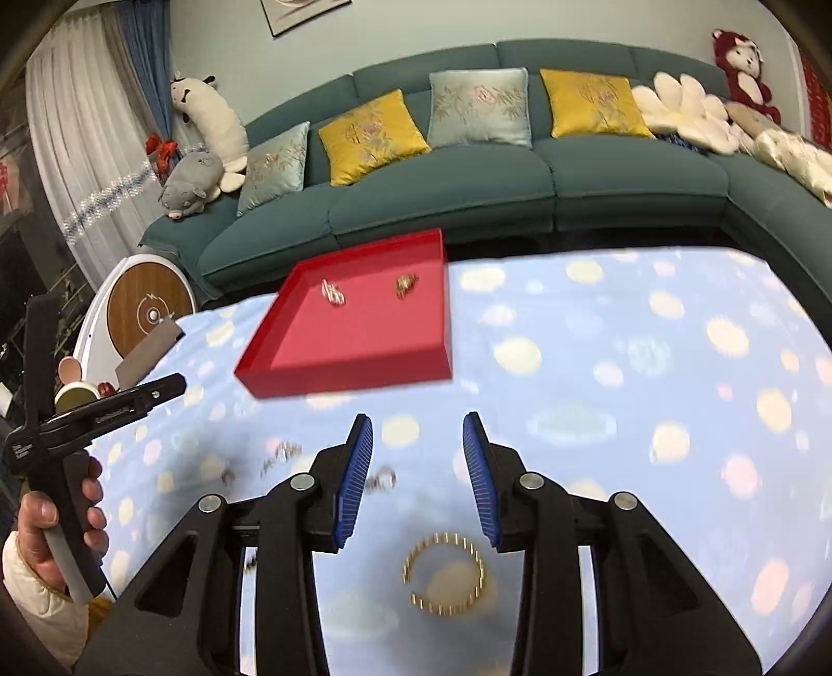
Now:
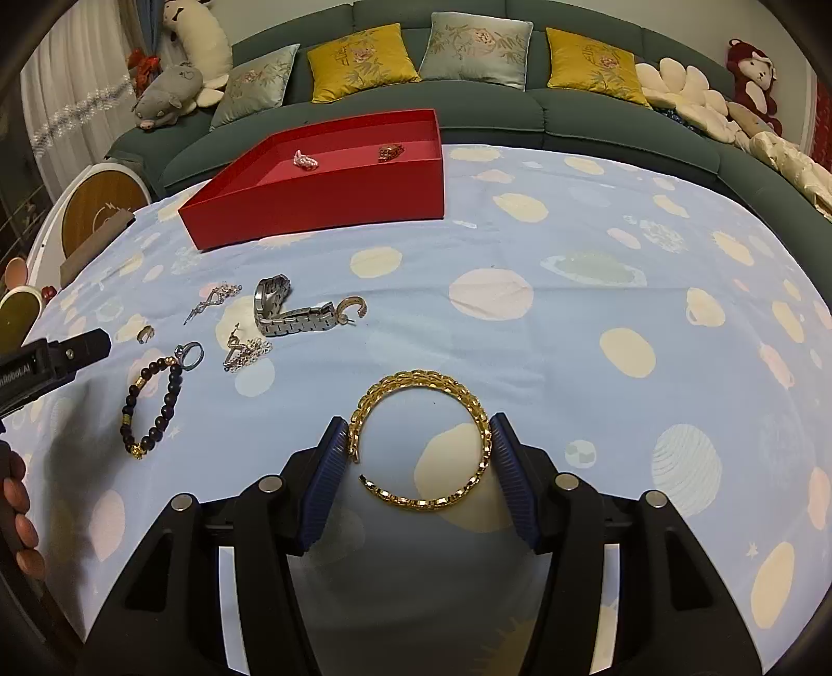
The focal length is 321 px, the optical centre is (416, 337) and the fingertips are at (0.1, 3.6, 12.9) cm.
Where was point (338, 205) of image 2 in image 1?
[366, 378]
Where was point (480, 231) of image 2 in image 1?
[481, 395]
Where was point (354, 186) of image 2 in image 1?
[376, 367]
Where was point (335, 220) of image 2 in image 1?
[366, 386]
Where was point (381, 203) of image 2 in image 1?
[401, 371]
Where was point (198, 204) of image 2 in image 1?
[250, 370]
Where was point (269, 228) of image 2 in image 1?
[313, 390]
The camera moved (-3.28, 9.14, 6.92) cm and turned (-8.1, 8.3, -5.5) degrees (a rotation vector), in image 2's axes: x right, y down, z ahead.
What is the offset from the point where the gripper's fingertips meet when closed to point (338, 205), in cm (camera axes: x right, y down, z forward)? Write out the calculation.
In image 1: (366, 378)
Lens distortion: too large to triangulate
Depth ≈ 22.6 cm
Right of the camera ≈ -6.0 cm
Down from the camera ≈ -10.1 cm
From the fingertips = (right, down, depth) - fingertips = (-6.0, -10.1, 22.6) - (0.1, 3.6, 12.9) = (-6.1, -13.7, 9.7) cm
If I closed now, would that point be between the fingertips? no
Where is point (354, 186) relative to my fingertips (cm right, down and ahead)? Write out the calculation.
In image 1: (376, 367)
Lens distortion: too large to triangulate
Depth ≈ 21.4 cm
Right of the camera ≈ -4.6 cm
Down from the camera ≈ -11.1 cm
From the fingertips = (right, down, depth) - fingertips = (-4.6, -11.1, 21.4) - (0.1, 3.6, 12.9) = (-4.7, -14.7, 8.5) cm
If I closed now, would that point be between the fingertips? no
